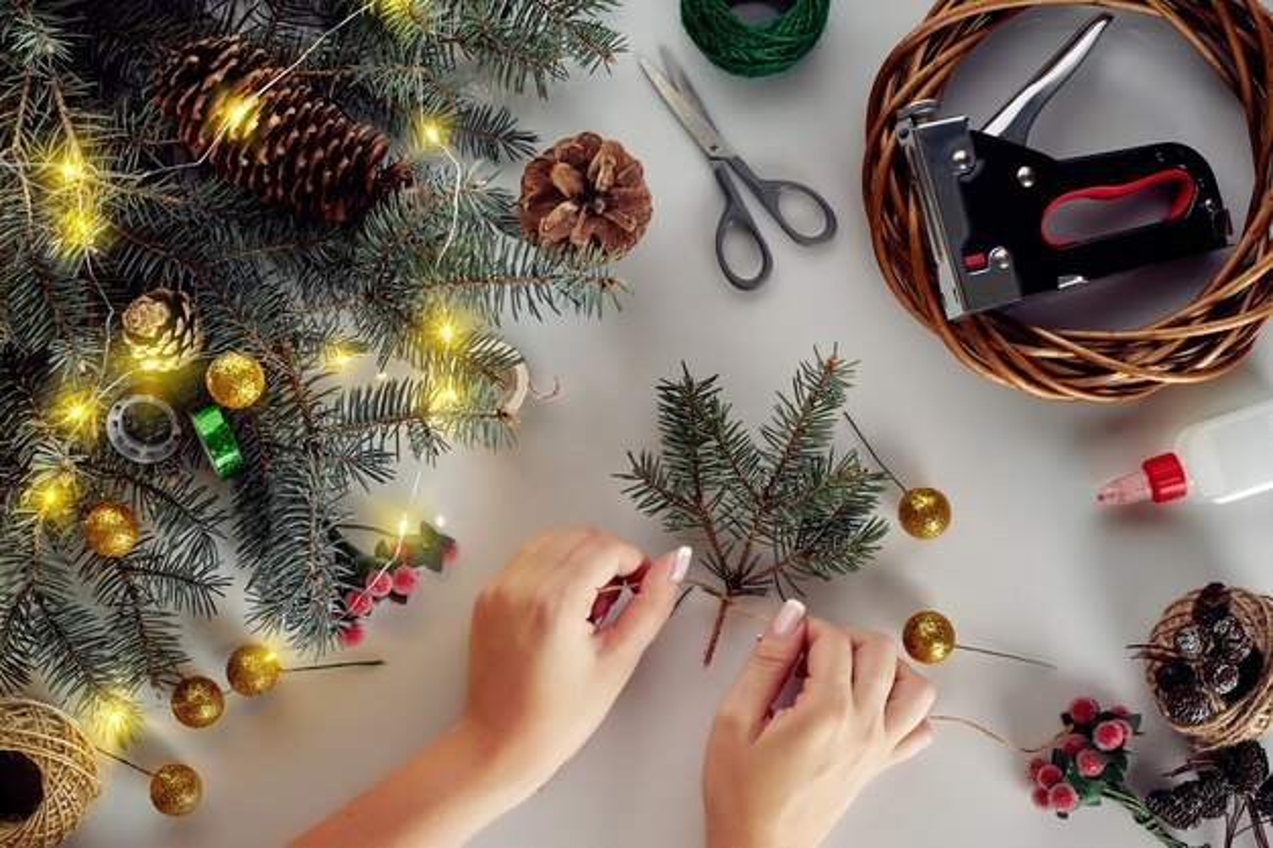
The real-world length of the large pine cone @ [273, 133] comes to approximately 0.127 m.
The real-world length of the small gold bauble on wire @ [942, 641] comes to approximately 0.083 m.
The real-world length of the scissors comes to approximately 0.137 m.
